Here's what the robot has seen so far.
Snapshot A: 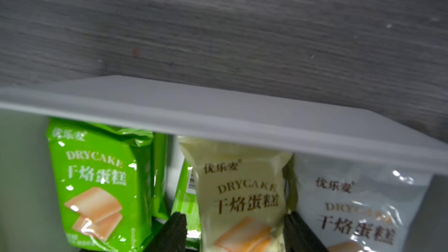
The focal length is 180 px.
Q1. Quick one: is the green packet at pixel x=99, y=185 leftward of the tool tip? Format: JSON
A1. {"result": true}

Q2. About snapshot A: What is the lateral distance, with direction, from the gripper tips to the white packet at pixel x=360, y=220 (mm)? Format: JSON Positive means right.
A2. {"right_mm": 53}

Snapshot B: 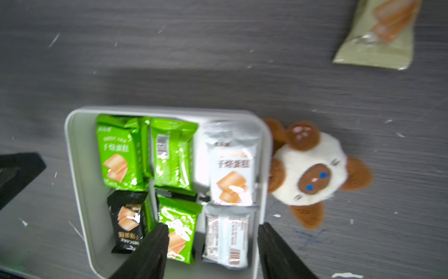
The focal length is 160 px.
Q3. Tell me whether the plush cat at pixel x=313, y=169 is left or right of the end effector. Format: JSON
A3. {"result": "right"}

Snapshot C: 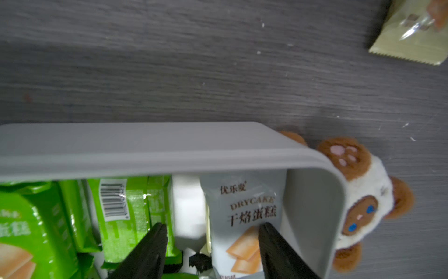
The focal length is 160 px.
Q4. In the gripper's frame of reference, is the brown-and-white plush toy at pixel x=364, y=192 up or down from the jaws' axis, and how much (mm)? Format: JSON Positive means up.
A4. {"up_mm": 17}

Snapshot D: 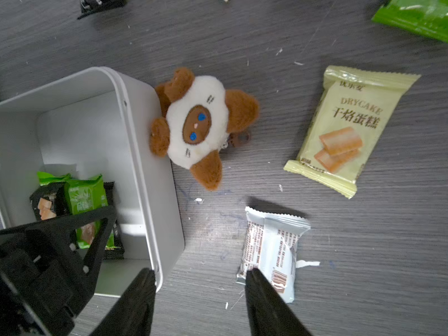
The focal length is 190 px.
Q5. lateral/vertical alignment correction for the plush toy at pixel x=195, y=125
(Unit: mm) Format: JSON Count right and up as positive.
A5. {"right_mm": -10, "up_mm": 50}

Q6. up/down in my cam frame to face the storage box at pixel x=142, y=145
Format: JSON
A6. {"result": "up"}

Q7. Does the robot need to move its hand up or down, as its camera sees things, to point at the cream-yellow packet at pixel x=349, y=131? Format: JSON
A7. {"result": "up"}

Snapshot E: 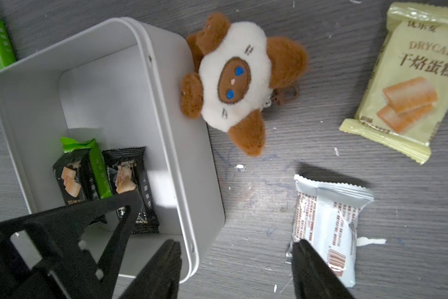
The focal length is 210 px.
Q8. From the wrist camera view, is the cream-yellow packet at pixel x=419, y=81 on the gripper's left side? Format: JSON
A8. {"result": false}

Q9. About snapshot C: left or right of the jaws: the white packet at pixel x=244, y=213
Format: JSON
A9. {"result": "right"}

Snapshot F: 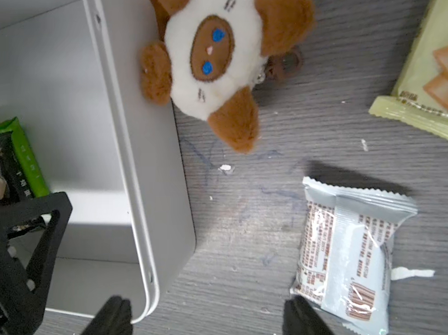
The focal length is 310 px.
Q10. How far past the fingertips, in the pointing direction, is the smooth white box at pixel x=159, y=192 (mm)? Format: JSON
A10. {"result_mm": 79}

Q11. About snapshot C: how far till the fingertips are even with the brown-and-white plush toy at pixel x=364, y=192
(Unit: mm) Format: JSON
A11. {"result_mm": 11}

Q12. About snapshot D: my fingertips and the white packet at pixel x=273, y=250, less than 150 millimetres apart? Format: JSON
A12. {"result": true}

